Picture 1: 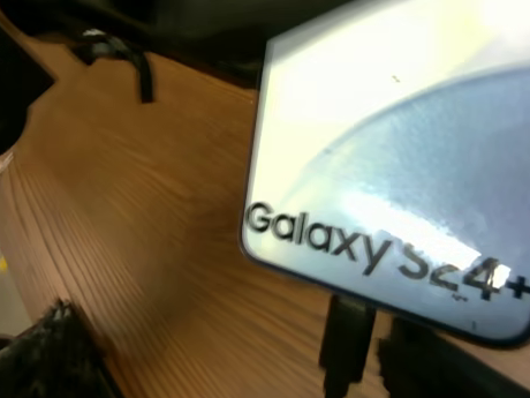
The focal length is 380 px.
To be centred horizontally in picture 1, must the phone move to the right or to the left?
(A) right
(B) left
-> B
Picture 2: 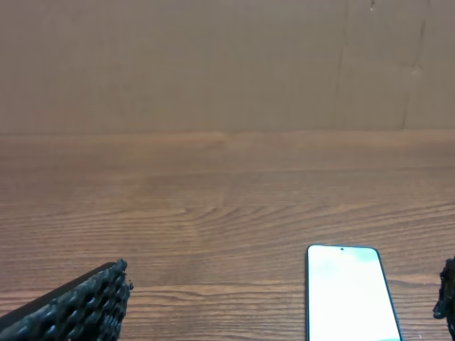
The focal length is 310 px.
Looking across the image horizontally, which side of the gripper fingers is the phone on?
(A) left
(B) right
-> B
